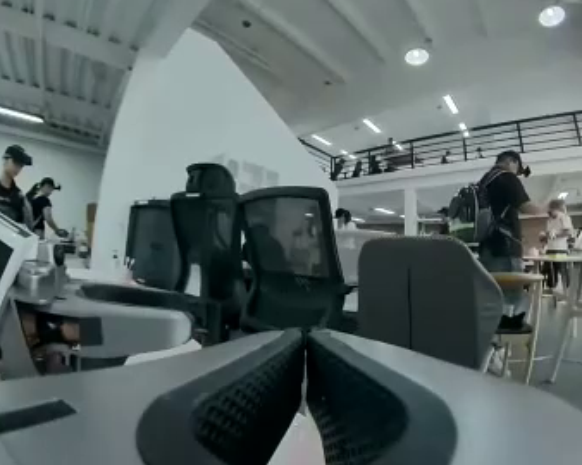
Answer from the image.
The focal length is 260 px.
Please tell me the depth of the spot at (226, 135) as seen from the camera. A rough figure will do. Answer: About 3.0 meters.
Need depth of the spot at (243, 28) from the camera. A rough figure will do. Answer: About 4.6 meters.
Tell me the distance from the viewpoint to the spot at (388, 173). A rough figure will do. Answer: About 5.8 meters.
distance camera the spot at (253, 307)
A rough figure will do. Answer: About 1.2 meters.
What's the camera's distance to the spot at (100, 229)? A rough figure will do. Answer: About 1.7 meters.
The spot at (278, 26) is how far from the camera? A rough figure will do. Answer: About 4.5 meters.
